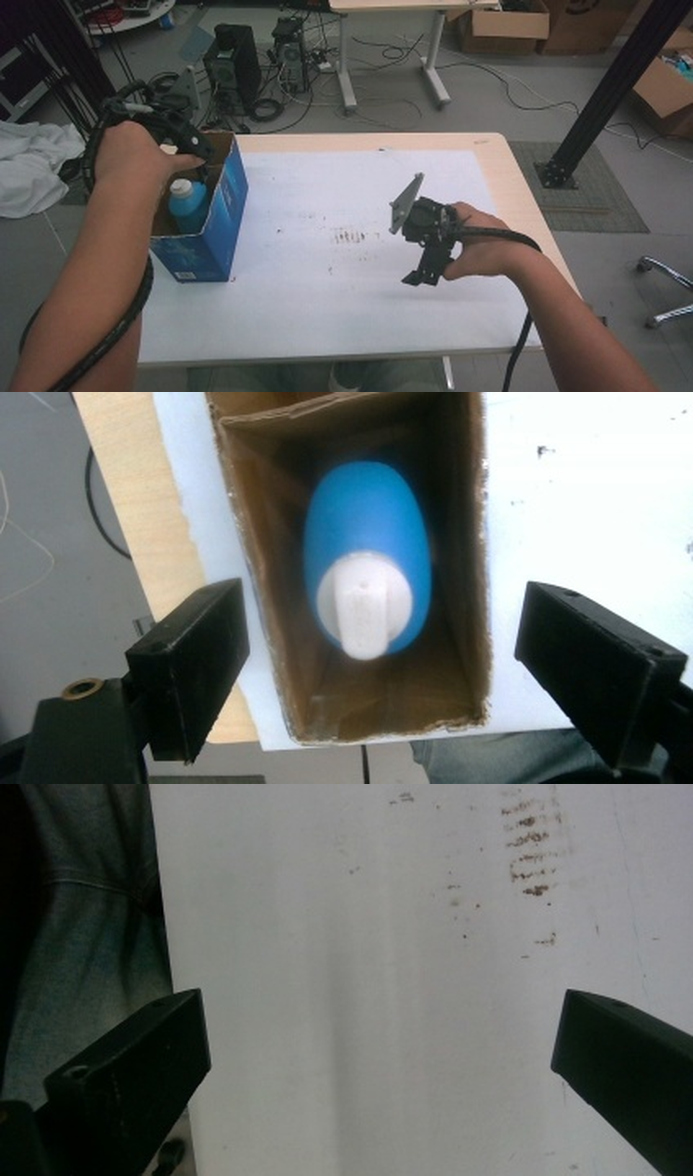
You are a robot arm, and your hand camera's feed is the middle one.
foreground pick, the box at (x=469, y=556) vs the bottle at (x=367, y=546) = bottle
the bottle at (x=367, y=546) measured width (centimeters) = 5.0
